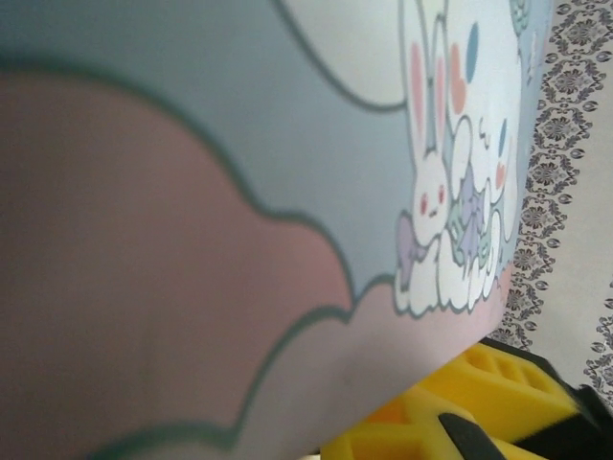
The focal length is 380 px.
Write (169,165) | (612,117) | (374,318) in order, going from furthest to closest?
(612,117)
(374,318)
(169,165)

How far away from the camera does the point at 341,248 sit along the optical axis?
0.061 m

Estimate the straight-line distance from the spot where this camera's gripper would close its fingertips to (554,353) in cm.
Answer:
55.1

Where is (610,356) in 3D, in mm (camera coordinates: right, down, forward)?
(394, 156, 473)

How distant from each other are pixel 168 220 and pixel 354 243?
0.031 metres

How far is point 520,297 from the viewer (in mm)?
526

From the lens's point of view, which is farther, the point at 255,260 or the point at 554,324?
the point at 554,324

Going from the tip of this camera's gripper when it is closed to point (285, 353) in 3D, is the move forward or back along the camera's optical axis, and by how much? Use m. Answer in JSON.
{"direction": "back", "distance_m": 0.040}

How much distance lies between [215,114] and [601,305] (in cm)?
59.4

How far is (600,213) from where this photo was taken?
0.472 meters

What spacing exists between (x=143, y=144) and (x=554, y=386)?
14.9cm

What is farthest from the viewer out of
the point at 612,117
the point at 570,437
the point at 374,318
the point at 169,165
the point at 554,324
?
the point at 554,324

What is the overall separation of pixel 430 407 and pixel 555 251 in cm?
54.0

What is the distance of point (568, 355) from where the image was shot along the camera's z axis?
49.7 centimetres

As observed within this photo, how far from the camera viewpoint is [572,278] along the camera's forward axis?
19.35 inches

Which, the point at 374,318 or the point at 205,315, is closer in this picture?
the point at 205,315

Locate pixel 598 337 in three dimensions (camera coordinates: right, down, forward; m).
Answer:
(0.383, 0.134, 0.479)

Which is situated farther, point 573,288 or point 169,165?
point 573,288

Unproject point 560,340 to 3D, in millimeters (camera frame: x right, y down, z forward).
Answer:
(351, 145, 502)

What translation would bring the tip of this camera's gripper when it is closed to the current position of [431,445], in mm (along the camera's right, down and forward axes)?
(19, -3, -39)

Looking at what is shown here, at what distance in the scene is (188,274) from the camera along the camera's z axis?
45 mm

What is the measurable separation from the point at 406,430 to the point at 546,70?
59.4 centimetres

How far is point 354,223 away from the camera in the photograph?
0.062 meters

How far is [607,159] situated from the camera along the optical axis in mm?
465

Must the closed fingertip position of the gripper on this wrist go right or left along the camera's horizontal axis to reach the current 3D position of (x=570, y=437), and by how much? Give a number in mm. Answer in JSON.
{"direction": "right", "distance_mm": 86}

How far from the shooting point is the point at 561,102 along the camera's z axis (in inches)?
19.25
